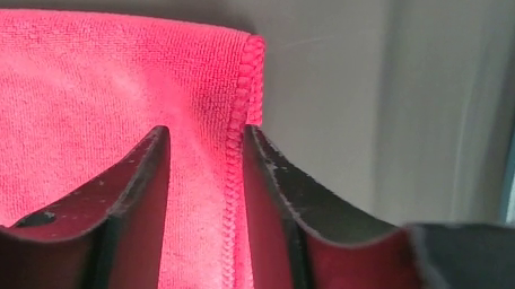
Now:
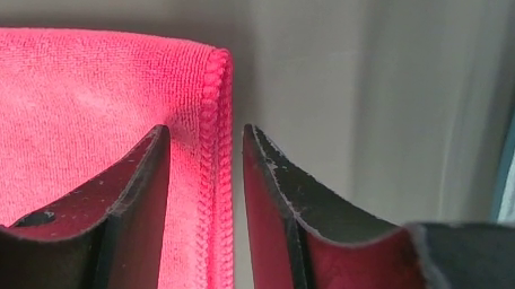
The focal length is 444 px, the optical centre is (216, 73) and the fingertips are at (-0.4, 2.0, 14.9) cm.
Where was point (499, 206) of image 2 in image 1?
[513, 173]
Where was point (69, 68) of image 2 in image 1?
[109, 53]
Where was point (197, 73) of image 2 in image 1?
[232, 64]
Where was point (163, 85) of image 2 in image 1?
[200, 73]
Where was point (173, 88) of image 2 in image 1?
[209, 77]
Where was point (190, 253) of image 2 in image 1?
[215, 234]
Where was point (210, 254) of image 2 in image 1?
[238, 235]
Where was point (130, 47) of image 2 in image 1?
[169, 36]
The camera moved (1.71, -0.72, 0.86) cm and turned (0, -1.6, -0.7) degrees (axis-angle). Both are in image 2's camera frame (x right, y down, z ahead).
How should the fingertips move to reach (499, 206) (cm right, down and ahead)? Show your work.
Match in image 1: (513, 173)
Lens distortion: small
With the camera's turn undone = (513, 173) rotated by (0, 1.6, 0.7) degrees = (530, 179)
Parallax in x = 530 - 499 = 31 px
Pixels from centre = 530 - 216 = 314 px
Depth = (focal length * move right - pixels from centre * move ahead) / parallax = (444 * 1.71 - 314 * 0.86) / 31 = (759.24 - 270.04) / 31 = 489.2 / 31 = 15.8 cm
Right of the camera = (x - centre x) * depth / focal length = (499 - 216) * 15.8 / 444 = 10.1 cm
Down from the camera = (y - centre y) * depth / focal length = (206 - 73) * 15.8 / 444 = 4.7 cm
Offset = (right, down, depth) - fingertips = (10.1, 4.7, 15.8) - (-0.4, 2.0, 14.9) = (10.5, 2.7, 0.9) cm
Between the fingers? no
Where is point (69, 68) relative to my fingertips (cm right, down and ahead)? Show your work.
Match in image 1: (109, 53)
Lens distortion: small
With the camera's turn undone = (109, 53) rotated by (0, 1.6, 0.7) degrees = (122, 52)
Parallax in x = 122 - 69 = 53 px
Pixels from centre = 122 - 216 = -94 px
Depth = (focal length * move right - pixels from centre * move ahead) / parallax = (444 * 1.71 - (-94) * 0.86) / 53 = (759.24 - (-80.84)) / 53 = 840.08 / 53 = 15.9 cm
Right of the camera = (x - centre x) * depth / focal length = (69 - 216) * 15.9 / 444 = -5.3 cm
Down from the camera = (y - centre y) * depth / focal length = (68 - 73) * 15.9 / 444 = -0.2 cm
Offset = (right, down, depth) - fingertips = (-5.3, -0.2, 15.9) - (-0.4, 2.0, 14.9) = (-4.9, -2.2, 1.0) cm
Between the fingers? no
